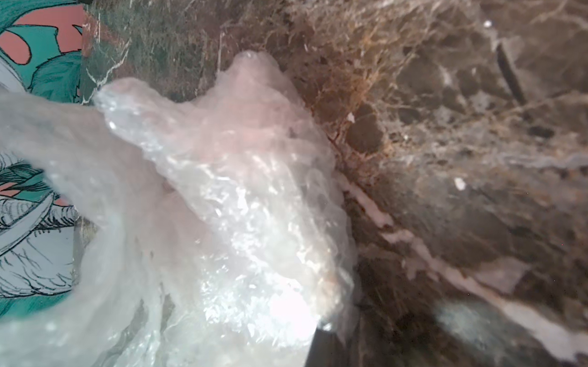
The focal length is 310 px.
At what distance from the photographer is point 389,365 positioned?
104 millimetres

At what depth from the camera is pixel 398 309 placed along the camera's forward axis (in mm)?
100

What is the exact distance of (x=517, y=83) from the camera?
0.069 m

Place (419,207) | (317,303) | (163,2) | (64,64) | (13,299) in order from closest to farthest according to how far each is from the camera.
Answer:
1. (419,207)
2. (317,303)
3. (163,2)
4. (64,64)
5. (13,299)

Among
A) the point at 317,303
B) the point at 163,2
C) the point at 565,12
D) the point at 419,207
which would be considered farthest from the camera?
the point at 163,2

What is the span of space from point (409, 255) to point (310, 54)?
8.4 centimetres

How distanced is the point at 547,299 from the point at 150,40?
0.317 meters

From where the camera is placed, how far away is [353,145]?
112mm

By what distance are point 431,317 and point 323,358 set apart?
0.121 feet

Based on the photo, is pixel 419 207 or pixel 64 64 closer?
pixel 419 207

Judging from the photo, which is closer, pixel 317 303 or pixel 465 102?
pixel 465 102

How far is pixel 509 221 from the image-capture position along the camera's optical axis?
0.073 metres

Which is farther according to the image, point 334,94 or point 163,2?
point 163,2

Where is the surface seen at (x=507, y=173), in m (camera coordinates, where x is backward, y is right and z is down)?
(-0.072, 0.056, -0.002)

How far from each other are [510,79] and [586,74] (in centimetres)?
1.6

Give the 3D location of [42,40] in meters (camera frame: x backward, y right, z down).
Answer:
(-0.565, -0.411, -0.226)

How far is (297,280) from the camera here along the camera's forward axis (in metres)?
0.119

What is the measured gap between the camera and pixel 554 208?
6.5cm

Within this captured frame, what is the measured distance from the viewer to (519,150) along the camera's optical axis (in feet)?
0.230

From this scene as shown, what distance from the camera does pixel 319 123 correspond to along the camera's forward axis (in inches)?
4.93

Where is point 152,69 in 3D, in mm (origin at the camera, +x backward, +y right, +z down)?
(-280, -119, -92)

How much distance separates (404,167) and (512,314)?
1.85 inches

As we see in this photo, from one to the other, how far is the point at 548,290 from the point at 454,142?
0.134ft
